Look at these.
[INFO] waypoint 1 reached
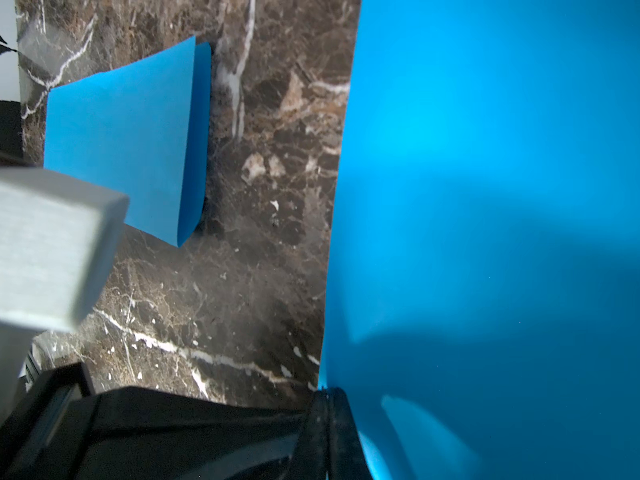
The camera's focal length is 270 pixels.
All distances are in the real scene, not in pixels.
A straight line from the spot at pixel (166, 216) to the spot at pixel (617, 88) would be 18.5 centimetres long.
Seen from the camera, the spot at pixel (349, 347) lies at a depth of 10.5 centimetres.
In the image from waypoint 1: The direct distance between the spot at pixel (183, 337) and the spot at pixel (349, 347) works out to 12.6 centimetres.
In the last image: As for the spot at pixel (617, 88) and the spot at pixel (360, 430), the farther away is the spot at pixel (360, 430).
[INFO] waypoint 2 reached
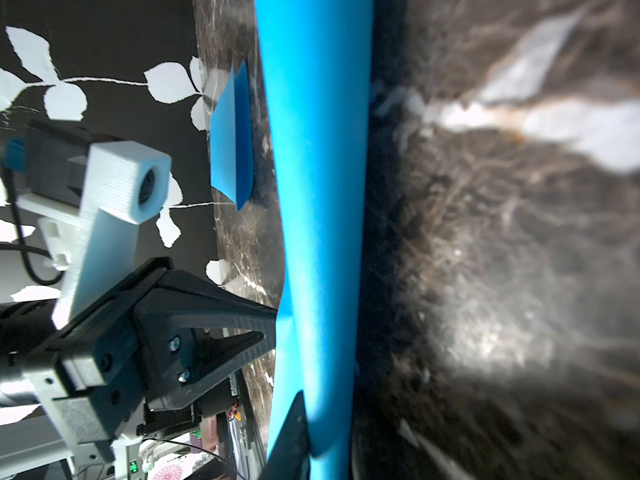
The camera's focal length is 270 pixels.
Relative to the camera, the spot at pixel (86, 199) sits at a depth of 11.9 centimetres.
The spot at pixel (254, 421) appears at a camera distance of 36.0 centimetres.
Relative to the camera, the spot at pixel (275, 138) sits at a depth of 6.3 centimetres.
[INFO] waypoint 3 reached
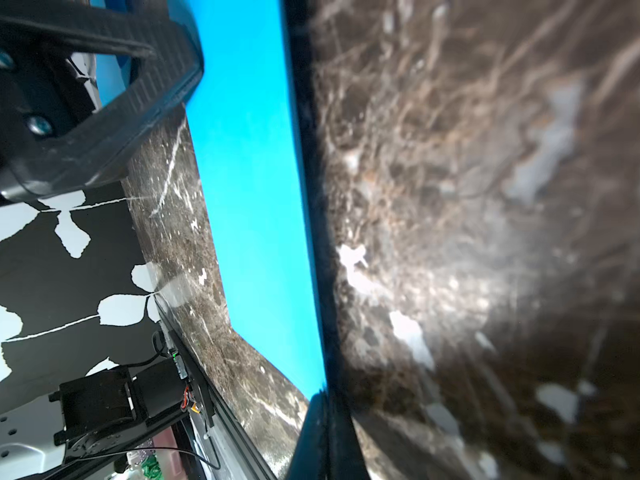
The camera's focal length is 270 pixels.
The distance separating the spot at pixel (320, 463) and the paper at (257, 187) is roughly 7.6 centimetres.
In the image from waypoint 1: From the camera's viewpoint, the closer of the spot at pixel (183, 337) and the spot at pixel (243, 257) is the spot at pixel (243, 257).
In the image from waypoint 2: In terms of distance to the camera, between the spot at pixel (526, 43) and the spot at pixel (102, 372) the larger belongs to the spot at pixel (102, 372).
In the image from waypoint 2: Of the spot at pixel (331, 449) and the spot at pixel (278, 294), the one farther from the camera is the spot at pixel (278, 294).
